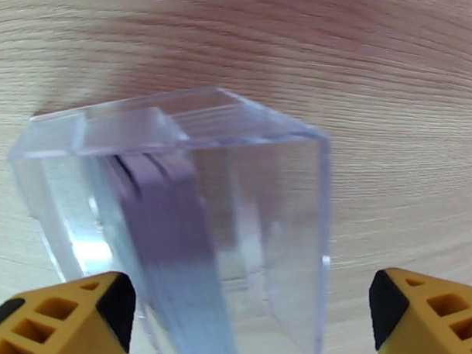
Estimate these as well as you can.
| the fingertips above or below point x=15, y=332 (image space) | Above. |
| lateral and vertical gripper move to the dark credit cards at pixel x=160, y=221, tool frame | Left by 2.6 cm; up by 2.5 cm. |
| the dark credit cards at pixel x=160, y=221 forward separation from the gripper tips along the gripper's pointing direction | 0.5 cm. |
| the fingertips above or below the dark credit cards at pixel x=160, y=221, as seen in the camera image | Below. |
